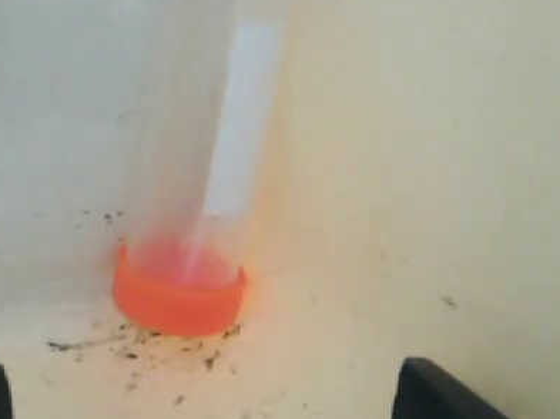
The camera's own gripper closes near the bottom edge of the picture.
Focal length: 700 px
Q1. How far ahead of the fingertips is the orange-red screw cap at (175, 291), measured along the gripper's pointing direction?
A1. Around 76 mm to go.

